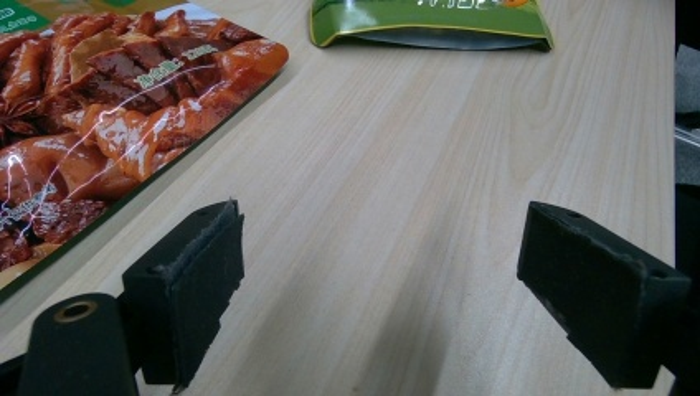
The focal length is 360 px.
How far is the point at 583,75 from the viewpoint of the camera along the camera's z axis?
8.07 inches

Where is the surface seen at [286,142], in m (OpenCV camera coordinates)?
(-0.028, -0.025, 0.158)

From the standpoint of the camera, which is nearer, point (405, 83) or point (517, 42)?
point (405, 83)

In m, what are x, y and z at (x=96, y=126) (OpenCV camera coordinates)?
(-0.099, -0.028, 0.139)

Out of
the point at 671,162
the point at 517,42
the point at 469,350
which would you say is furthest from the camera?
the point at 517,42

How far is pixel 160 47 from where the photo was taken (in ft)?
0.544

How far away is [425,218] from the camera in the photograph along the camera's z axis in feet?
0.477

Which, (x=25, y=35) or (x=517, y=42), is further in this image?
(x=517, y=42)

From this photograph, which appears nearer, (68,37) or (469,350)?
(469,350)

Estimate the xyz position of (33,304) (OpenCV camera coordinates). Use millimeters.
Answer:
(-102, 34, 114)

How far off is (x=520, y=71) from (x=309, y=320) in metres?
0.176

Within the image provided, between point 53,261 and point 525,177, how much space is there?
0.187 meters

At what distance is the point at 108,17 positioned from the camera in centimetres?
17.4

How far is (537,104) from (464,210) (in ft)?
0.273

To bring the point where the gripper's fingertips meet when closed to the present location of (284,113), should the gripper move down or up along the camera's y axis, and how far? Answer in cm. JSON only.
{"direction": "up", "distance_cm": 4.7}

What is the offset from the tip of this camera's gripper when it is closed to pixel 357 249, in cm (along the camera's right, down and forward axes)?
(-0.7, 1.2, 2.2)

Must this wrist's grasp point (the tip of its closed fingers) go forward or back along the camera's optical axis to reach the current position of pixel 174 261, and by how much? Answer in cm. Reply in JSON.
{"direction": "back", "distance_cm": 4.9}

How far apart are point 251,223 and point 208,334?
0.065m

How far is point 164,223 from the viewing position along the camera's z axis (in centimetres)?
13.3

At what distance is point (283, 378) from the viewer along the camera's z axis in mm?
111

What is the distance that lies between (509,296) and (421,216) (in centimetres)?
4.4

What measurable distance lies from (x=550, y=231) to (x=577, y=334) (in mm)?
22

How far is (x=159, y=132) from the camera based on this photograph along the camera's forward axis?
0.145 m

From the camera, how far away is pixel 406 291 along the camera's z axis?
130 mm

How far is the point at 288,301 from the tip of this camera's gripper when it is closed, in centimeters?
4.3

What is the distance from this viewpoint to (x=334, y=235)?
5.43 inches

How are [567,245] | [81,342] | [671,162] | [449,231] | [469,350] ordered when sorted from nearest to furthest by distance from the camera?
[81,342]
[567,245]
[469,350]
[449,231]
[671,162]
